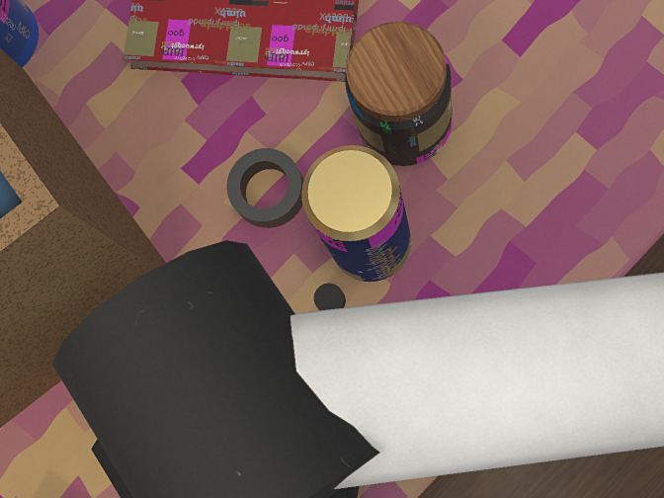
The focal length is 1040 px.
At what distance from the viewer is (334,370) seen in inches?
12.56

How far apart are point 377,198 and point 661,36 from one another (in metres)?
0.263

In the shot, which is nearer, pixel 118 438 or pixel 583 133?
pixel 118 438

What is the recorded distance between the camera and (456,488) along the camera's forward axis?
142.3cm

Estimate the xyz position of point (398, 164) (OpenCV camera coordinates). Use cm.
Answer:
(4.4, -5.5, 68.2)

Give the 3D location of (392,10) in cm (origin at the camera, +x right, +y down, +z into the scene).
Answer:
(4.2, -16.4, 71.4)

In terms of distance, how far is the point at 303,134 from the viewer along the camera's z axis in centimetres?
70.4

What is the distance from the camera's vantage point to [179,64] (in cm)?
71.6

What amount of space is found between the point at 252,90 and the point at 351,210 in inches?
7.81

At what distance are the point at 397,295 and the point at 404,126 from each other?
4.74 inches

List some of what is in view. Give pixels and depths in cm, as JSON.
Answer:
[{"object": "jar", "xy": [400, 92], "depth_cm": 59.4}, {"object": "cap", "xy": [329, 297], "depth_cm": 66.6}]

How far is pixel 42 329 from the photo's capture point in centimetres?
59.3

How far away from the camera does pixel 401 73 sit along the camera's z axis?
597 mm

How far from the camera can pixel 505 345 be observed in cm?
32.6

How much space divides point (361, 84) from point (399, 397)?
31.3 cm

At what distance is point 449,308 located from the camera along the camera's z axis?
33.8 cm
